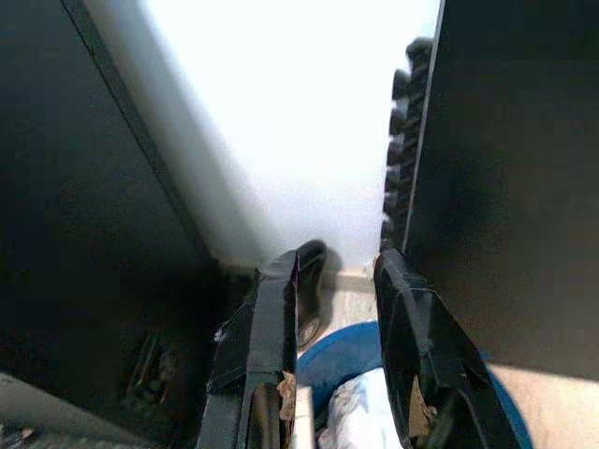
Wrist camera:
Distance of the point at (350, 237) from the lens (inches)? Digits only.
29.7

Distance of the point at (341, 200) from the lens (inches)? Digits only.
26.4

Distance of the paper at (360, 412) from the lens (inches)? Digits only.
22.1

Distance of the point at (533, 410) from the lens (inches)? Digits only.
26.1

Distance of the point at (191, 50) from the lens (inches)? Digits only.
19.4

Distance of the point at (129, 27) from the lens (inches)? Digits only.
18.9

